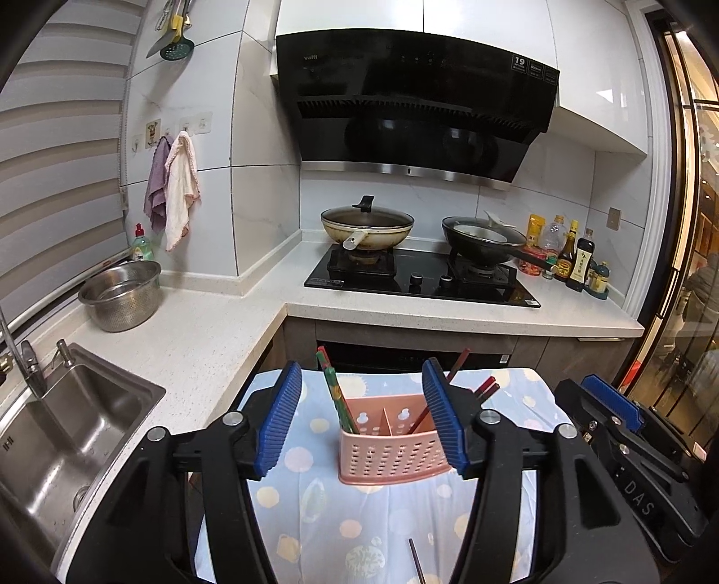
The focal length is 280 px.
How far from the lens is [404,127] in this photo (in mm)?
869

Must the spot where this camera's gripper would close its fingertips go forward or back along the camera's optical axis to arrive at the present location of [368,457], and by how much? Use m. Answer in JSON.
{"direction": "forward", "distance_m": 0.175}

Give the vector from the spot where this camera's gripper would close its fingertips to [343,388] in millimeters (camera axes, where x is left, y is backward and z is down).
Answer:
(31, -375, 152)

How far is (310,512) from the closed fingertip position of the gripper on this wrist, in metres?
0.323

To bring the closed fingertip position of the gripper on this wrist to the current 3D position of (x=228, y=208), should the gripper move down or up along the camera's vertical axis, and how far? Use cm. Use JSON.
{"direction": "up", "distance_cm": 24.8}

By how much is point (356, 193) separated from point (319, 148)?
0.261 metres

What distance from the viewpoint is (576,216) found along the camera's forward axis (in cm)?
104.0

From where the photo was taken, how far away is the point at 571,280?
0.923 meters

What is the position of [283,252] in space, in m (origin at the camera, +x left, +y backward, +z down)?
(0.290, -1.011, -0.146)

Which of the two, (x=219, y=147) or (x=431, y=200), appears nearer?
(x=219, y=147)

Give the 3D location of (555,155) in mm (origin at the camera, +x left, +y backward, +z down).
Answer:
(-914, -940, -636)

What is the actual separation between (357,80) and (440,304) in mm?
717

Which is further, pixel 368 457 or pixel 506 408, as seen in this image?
pixel 506 408

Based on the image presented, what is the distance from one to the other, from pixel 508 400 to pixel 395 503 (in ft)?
1.088

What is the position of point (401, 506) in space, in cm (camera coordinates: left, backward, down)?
(-5.9, -30.7, 31.1)

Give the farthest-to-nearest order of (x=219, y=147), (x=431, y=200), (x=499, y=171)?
(x=431, y=200), (x=499, y=171), (x=219, y=147)

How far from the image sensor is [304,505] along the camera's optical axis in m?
0.298

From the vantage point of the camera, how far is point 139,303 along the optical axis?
53.0 centimetres

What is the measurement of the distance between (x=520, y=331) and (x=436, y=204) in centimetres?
67.3

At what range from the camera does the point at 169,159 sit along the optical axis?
527 millimetres

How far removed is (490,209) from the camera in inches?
43.39

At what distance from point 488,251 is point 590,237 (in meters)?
0.538

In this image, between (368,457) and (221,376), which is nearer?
(368,457)

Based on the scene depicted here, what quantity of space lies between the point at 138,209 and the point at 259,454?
93.9 centimetres

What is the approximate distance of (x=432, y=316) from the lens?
68.9cm

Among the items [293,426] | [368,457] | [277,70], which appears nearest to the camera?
[368,457]

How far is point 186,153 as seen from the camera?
55.5cm
